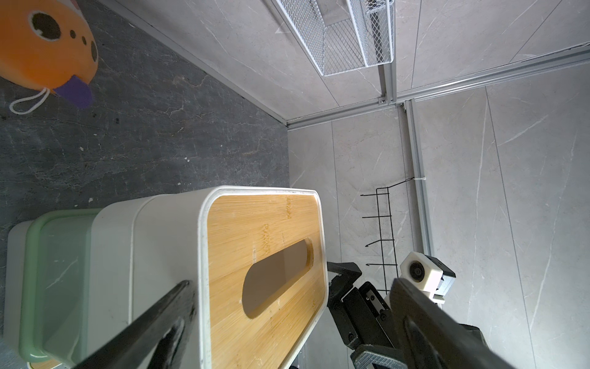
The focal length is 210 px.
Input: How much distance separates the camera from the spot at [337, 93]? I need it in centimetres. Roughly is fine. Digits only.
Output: 72
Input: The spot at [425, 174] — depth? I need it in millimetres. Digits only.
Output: 703
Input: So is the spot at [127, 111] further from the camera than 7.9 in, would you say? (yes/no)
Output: yes
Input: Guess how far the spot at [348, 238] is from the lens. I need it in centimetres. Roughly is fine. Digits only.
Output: 80
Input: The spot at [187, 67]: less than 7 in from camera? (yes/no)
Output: no
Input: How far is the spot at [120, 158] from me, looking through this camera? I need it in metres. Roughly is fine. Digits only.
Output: 0.33
